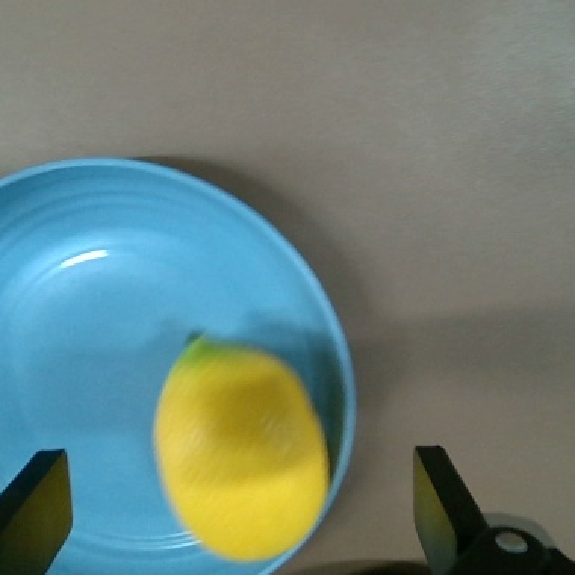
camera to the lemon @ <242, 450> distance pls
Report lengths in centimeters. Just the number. 21.3
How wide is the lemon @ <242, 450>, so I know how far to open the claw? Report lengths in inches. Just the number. 2.5
